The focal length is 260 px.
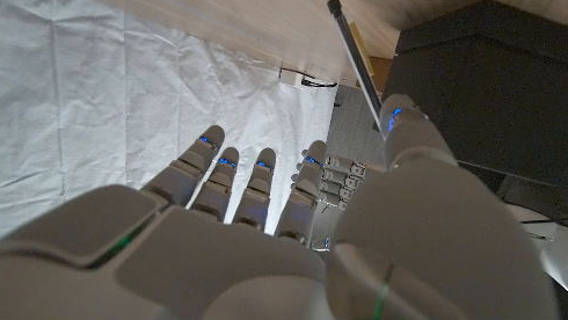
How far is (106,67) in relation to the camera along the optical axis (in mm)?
507

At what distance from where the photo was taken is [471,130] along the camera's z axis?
14.1 cm

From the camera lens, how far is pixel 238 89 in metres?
0.77

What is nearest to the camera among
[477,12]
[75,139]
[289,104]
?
[477,12]

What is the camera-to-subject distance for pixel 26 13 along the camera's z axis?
0.40 meters

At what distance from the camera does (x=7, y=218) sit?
0.46 metres

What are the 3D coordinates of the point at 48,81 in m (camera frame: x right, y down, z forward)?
(-0.405, -0.124, 0.446)

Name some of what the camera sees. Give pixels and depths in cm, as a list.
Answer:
- slim dark pen [352,52]: 16.9 cm

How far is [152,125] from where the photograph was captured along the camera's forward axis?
1.987 feet

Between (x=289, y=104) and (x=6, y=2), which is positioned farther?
(x=289, y=104)

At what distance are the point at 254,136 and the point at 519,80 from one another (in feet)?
2.51

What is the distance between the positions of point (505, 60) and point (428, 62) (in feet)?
0.13

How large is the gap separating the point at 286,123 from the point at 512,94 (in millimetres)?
859

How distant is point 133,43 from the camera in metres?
0.53

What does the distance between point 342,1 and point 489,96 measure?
0.358 ft

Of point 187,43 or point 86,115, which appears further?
point 187,43

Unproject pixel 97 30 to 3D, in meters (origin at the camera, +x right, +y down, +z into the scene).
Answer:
(-0.346, -0.223, 0.482)

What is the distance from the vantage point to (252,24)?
1.092 feet
